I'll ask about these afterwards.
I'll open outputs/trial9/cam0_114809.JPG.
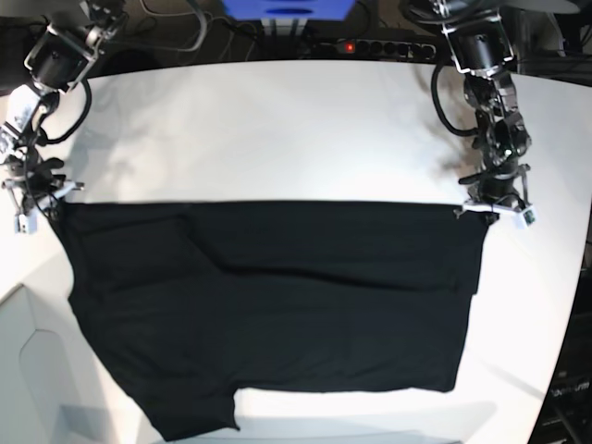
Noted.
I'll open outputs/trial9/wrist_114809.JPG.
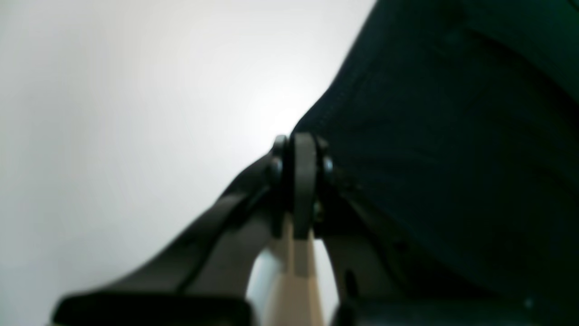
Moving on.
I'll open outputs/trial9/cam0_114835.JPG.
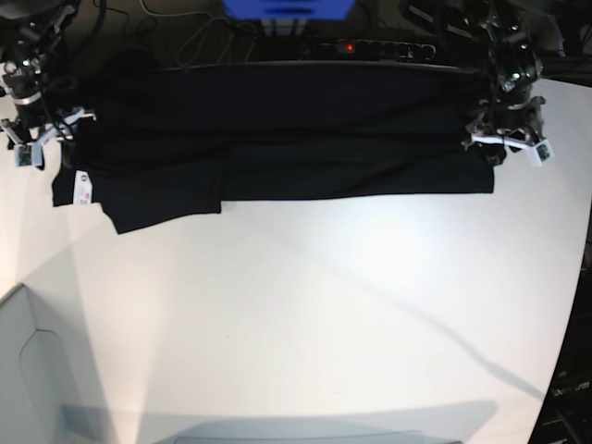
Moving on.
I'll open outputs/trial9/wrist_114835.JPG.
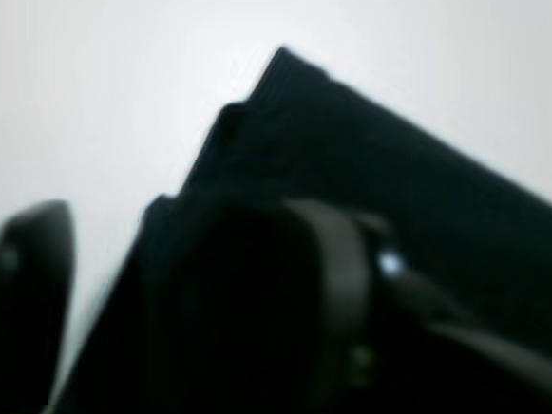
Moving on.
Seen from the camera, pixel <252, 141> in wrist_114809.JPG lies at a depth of 120 millimetres.
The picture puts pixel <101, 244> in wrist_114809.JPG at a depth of 100 millimetres.
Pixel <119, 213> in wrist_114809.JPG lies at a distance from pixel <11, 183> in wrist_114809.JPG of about 45 millimetres.
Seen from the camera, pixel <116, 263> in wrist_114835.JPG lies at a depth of 147 millimetres.
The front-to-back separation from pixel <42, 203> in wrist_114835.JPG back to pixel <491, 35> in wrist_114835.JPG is 54 millimetres.
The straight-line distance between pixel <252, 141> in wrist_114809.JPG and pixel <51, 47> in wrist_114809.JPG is 105 millimetres.
